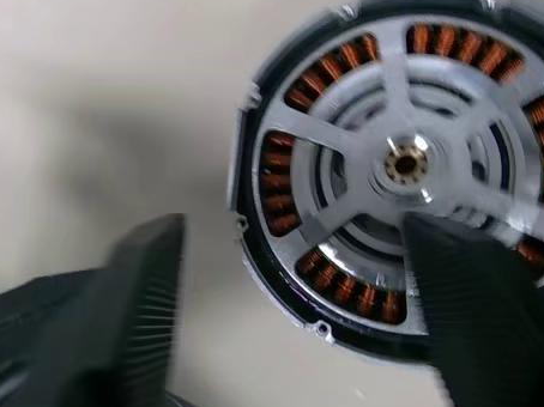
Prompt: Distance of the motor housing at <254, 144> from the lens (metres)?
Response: Around 0.122 m

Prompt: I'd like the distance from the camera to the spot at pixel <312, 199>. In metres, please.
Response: Around 0.120 m

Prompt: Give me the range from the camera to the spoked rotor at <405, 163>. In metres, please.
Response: Around 0.113 m

